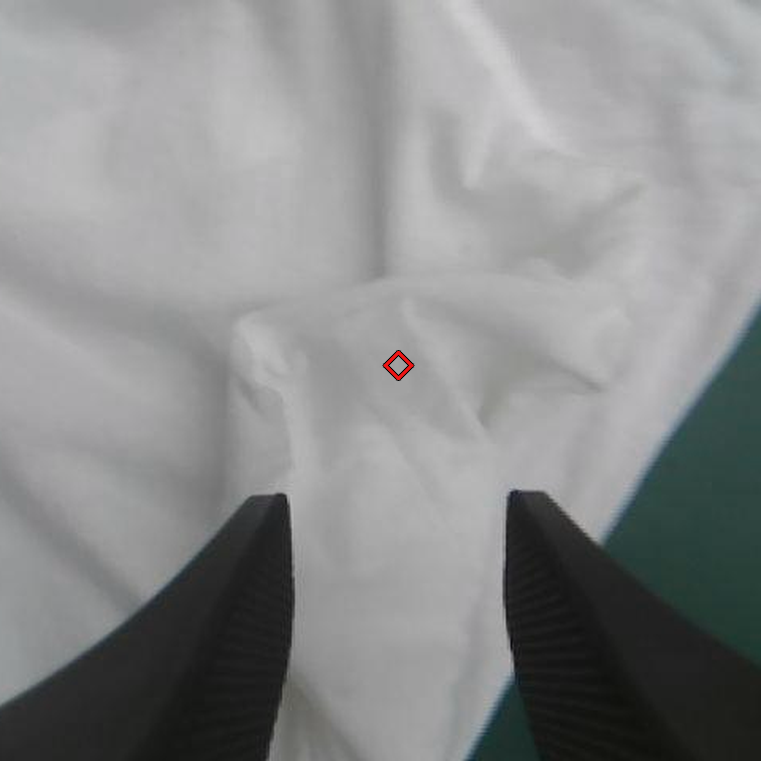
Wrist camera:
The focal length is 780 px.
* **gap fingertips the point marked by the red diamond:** 79 millimeters.
